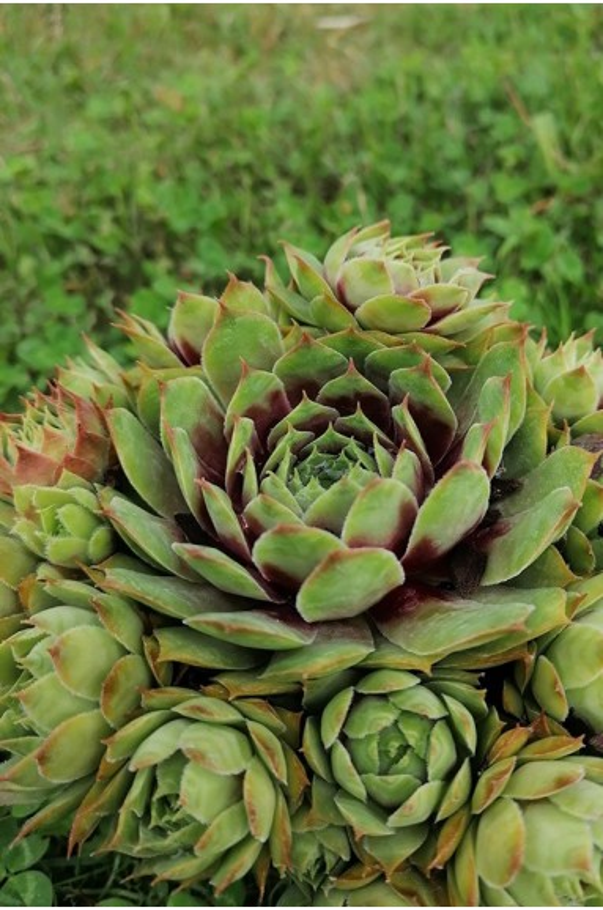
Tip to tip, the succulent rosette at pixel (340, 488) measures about 13 centimeters.
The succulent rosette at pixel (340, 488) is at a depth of 45 centimeters.
